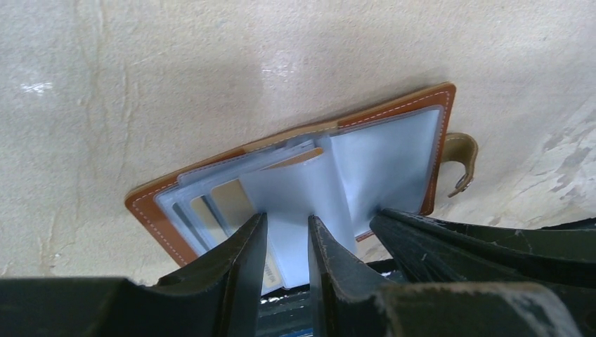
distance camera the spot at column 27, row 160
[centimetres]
11cm.
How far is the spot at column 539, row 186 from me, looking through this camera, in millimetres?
247mm.
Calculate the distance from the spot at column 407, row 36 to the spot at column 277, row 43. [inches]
2in.
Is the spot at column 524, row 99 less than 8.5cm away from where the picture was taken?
No.
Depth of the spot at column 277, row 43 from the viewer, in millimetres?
115mm.
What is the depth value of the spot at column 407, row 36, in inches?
5in.
